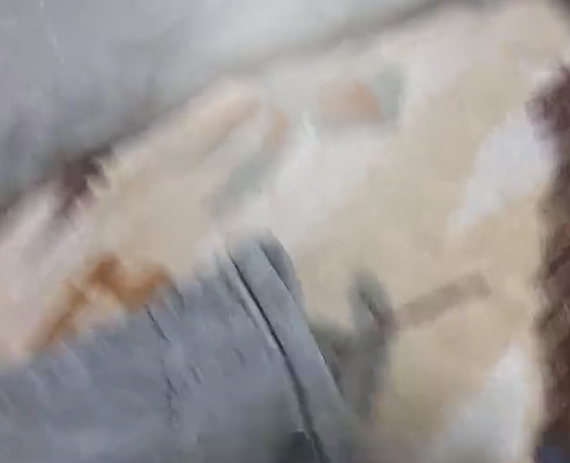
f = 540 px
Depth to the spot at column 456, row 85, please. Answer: 25.6 cm
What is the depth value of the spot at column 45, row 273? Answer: 31.7 cm
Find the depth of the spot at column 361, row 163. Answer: 25.0 cm
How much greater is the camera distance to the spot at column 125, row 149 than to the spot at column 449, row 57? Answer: 7.3 cm
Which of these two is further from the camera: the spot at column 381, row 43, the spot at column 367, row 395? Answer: The spot at column 381, row 43
